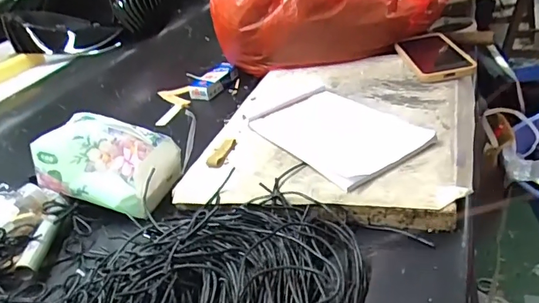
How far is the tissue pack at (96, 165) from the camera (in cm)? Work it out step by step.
Endpoints: (31, 142), (172, 186)
Physical size ≈ 17.7 cm
Size in pixels = √((172 - 31)² + (186 - 142)²) = 148 px
Focal length ≈ 460 px
Distance from the camera = focal length · physical size / size in pixels = 460 · 17.7 / 148 = 55.0 cm
